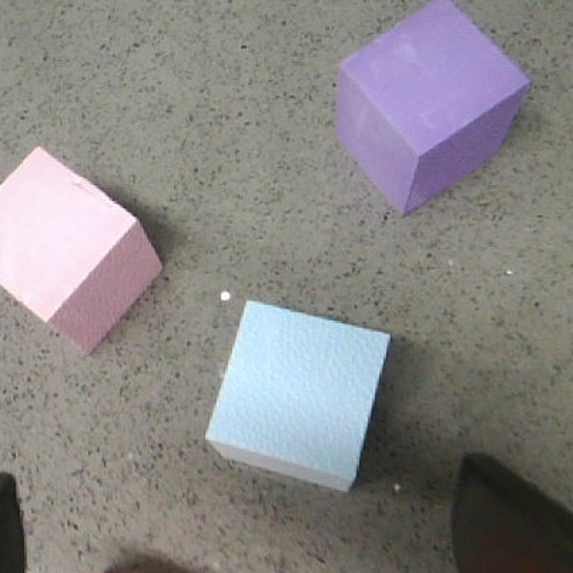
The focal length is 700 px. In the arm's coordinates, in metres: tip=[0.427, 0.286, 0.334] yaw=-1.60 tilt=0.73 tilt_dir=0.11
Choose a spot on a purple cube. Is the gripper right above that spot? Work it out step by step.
Purple cube: at (431, 96)
Where the gripper would land: (308, 563)
Error right in the image ≈ 0.067 m
Error up in the image ≈ 0.189 m
Image right, in the arm's axes = (cos(yaw), sin(yaw)) = (cos(-1.60), sin(-1.60)) = (-0.029, -1.000)
Image up, in the arm's axes = (-sin(yaw), cos(yaw)) = (1.000, -0.029)
Move = error right · image right + error up · image up = 0.067 · (-0.029, -1.000) + 0.189 · (1.000, -0.029) = (0.187, -0.072) m
Target = tip + move = (0.427, 0.286) + (0.187, -0.072) = (0.614, 0.214) m
Distance to move = √(0.187² + (-0.072)²) = 0.200 m
Lined up (within 0.02 m)? 0.200 ≥ 0.02, so no
